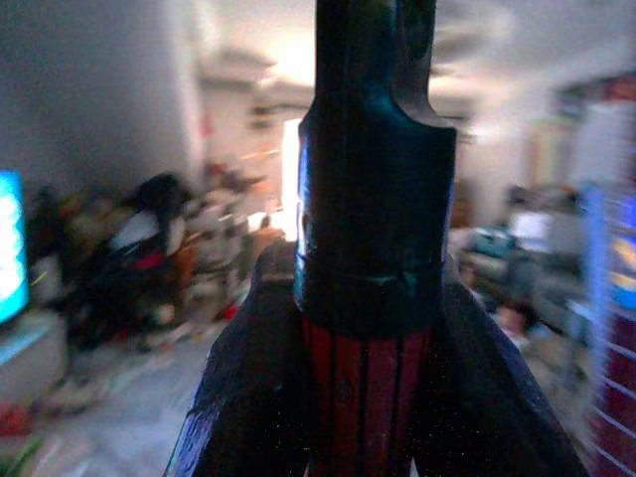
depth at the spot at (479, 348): 55 millimeters
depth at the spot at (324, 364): 61 millimeters
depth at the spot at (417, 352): 60 millimeters
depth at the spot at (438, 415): 58 millimeters
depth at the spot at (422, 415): 61 millimeters
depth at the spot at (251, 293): 71 millimeters
